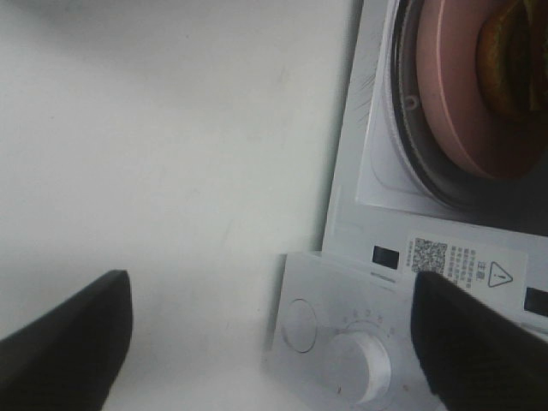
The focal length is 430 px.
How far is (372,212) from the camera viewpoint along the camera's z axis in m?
0.31

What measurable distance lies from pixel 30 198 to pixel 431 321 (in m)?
0.22

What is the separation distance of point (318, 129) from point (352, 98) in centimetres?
3.8

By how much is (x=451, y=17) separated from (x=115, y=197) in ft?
0.98

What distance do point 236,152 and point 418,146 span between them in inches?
5.84

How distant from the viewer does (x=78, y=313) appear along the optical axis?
0.296 ft

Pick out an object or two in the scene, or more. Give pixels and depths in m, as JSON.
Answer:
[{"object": "plate", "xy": [453, 93], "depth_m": 0.364}, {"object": "round button", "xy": [300, 324], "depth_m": 0.310}, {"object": "knob", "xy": [360, 363], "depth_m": 0.238}, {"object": "burger", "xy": [514, 44], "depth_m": 0.363}]

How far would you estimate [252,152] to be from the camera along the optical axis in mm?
323

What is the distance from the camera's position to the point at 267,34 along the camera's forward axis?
0.32 m

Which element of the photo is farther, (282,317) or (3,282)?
(282,317)

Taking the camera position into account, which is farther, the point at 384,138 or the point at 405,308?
the point at 384,138

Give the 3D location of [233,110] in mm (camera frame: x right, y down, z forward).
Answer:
(-30, -58, 310)

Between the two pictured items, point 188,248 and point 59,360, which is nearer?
point 59,360

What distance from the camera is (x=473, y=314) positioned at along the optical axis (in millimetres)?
93

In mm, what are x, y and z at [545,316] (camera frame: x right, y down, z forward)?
(128, 60, 205)

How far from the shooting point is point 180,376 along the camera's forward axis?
12.06 inches

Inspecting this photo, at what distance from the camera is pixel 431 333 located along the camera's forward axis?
0.357 ft

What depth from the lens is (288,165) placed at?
0.34 metres
